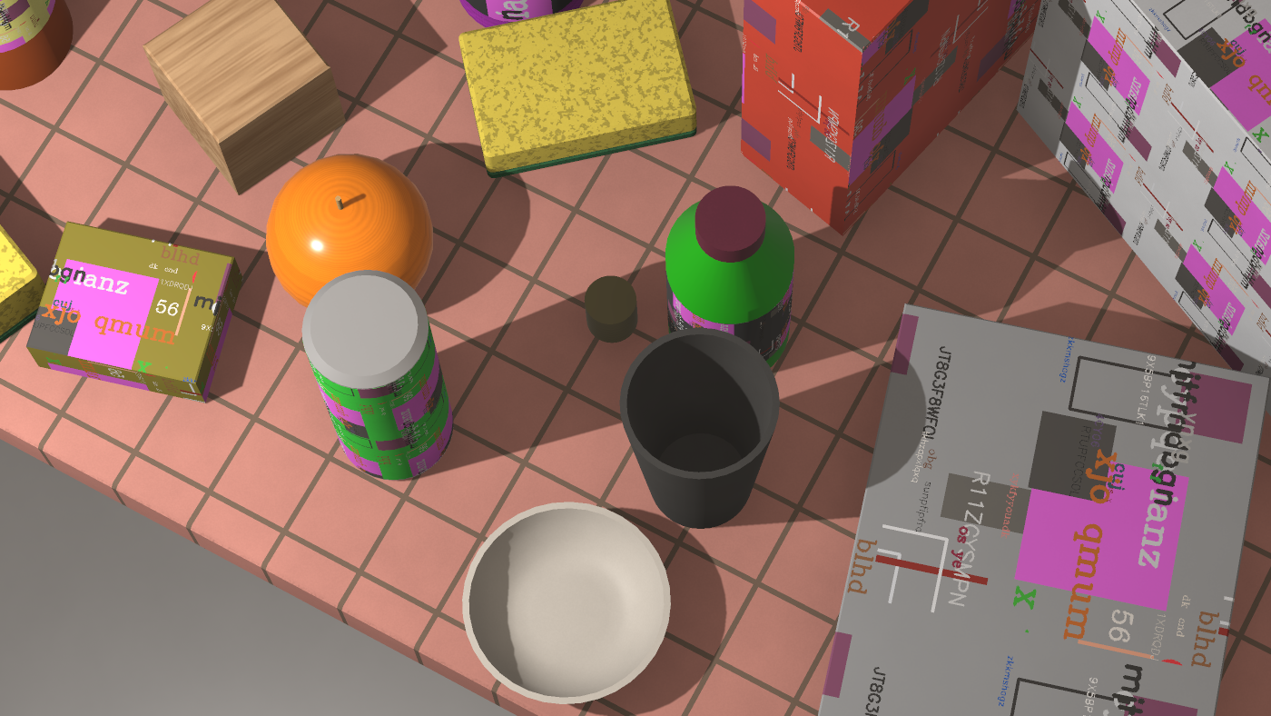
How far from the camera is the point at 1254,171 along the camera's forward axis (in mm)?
1201

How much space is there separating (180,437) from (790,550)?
285 millimetres

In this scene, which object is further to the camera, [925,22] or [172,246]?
[172,246]

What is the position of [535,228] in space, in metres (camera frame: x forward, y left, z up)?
(1.387, 0.047, 0.061)

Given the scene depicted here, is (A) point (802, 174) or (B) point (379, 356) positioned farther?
(A) point (802, 174)

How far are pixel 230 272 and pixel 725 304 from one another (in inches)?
9.46

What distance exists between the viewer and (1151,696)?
4.078ft

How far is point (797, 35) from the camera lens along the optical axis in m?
1.233

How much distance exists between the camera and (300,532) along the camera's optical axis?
4.393ft

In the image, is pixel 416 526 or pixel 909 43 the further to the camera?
pixel 416 526

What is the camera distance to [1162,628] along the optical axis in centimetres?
125.3

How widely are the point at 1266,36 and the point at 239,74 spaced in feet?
1.516

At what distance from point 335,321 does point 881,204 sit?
0.960ft

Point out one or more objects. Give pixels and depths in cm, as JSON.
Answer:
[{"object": "box", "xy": [135, 312], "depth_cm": 134.7}, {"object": "bottle", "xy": [732, 270], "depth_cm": 125.9}]

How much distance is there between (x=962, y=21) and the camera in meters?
1.291

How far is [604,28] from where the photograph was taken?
1391mm

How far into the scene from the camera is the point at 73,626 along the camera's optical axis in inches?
86.58

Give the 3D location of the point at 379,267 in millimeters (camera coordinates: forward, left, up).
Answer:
(1319, 115, 40)
